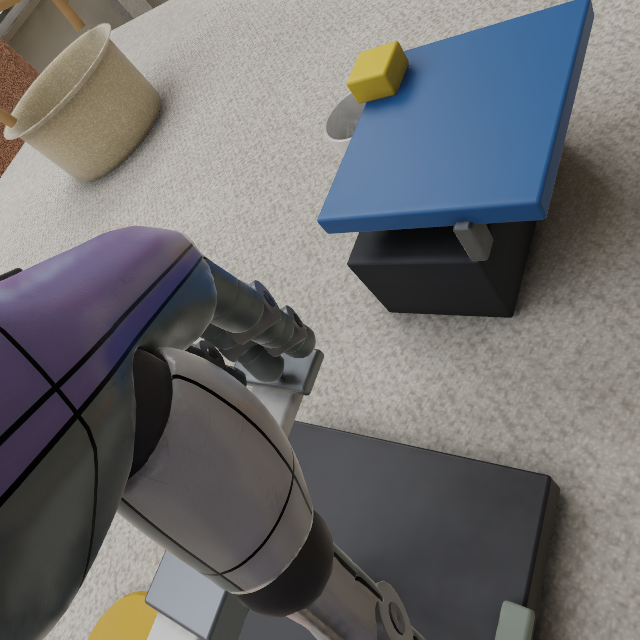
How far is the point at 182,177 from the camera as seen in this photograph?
2.259 ft

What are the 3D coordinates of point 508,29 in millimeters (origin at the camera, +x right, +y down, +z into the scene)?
(109, -168, 318)

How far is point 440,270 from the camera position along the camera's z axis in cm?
31.8

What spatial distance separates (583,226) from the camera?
34.5 centimetres

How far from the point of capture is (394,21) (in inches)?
23.44

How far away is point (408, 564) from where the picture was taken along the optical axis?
279 mm

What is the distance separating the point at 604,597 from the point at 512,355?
0.132 metres

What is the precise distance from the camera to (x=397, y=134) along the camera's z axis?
12.82 inches

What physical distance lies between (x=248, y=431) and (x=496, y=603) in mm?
211

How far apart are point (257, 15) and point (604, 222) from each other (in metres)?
0.678

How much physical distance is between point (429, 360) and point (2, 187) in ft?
3.540

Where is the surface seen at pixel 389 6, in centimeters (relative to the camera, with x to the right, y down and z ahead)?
(7.8, -35.1, 61.8)

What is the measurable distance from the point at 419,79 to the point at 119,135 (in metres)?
0.579

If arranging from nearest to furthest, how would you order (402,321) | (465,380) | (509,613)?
1. (509,613)
2. (465,380)
3. (402,321)

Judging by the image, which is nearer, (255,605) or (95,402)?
(95,402)

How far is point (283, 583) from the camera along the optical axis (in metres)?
0.102

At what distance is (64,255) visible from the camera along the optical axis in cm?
10.3

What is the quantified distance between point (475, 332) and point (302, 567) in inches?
10.60

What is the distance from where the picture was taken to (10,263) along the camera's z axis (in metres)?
0.871

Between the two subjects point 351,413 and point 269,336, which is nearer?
point 269,336

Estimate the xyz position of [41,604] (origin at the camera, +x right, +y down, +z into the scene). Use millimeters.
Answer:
(-32, 32, 63)

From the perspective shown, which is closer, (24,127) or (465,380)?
(465,380)

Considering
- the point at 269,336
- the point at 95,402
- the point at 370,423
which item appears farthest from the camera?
the point at 370,423
